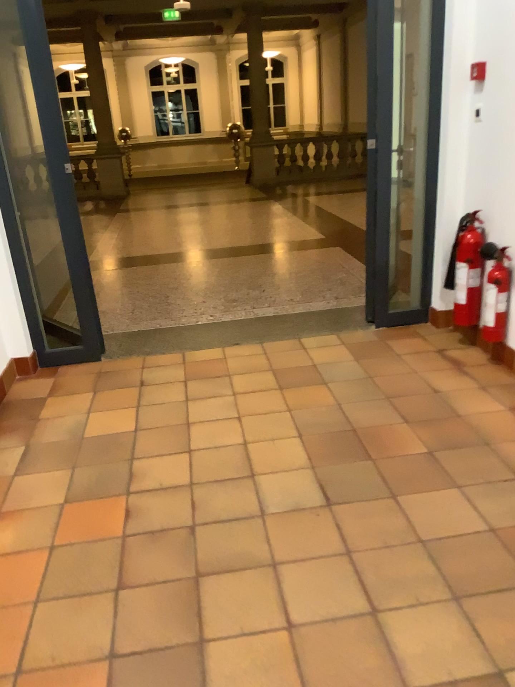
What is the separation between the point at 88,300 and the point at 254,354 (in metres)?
1.04

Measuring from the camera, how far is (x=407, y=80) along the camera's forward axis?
13.0 feet

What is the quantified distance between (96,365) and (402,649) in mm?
2465

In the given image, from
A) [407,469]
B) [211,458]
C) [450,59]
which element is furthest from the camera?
[450,59]

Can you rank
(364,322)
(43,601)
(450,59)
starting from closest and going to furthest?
(43,601), (450,59), (364,322)

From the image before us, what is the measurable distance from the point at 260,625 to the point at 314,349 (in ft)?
6.71

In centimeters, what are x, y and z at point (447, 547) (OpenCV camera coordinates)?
(63, 70, 187)

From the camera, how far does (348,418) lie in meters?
2.69

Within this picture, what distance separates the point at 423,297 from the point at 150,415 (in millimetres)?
1966

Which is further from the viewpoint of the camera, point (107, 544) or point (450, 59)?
point (450, 59)

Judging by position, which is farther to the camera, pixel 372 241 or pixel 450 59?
pixel 372 241

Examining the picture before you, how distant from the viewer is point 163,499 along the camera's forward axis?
221 cm

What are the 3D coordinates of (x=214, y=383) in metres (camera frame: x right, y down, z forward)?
(-0.23, 0.26, 3.14)

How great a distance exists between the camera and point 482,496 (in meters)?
2.09

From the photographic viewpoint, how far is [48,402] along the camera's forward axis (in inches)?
119

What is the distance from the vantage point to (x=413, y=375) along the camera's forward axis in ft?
10.0

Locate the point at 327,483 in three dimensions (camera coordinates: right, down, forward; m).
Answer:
(0.28, 0.58, 2.24)

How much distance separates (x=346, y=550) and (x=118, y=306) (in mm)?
3143

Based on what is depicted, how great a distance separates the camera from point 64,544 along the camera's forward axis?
2.01m

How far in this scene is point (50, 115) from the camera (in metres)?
3.07

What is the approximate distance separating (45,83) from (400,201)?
2.32 metres

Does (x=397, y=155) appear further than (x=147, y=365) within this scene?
Yes

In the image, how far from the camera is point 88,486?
2.32 m
